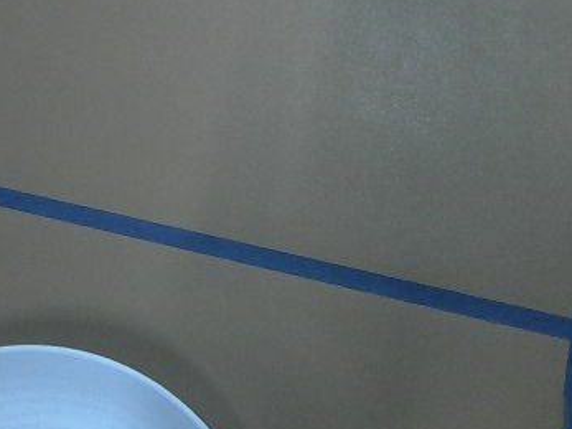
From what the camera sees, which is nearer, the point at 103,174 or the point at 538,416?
the point at 538,416

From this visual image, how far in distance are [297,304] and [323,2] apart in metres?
0.160

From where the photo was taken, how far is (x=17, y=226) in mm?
386

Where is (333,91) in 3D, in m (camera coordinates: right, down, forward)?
(0.025, -0.064, 0.392)

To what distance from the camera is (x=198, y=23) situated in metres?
0.404

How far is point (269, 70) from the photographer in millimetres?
396

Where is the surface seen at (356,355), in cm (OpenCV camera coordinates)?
(3.3, 6.5, 36.5)

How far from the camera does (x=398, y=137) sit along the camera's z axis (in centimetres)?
38.5

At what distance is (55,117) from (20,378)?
13.3 centimetres

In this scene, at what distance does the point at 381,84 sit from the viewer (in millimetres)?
391

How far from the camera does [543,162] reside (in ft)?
1.242

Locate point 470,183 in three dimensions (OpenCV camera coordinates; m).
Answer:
(0.091, -0.015, 0.378)

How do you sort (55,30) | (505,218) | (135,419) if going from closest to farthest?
(135,419), (505,218), (55,30)

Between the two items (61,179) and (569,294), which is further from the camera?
(61,179)

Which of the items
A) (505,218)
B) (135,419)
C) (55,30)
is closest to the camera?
(135,419)

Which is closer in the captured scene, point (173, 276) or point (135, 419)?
point (135, 419)

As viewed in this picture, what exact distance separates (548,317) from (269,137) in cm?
15.8

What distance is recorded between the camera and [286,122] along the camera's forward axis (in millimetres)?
390

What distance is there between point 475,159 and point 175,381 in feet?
0.595

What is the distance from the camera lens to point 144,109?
0.396 metres

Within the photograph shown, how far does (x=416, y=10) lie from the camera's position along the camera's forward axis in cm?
39.9

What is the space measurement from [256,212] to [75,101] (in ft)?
0.377

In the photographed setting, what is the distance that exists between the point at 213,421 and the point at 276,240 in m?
0.089
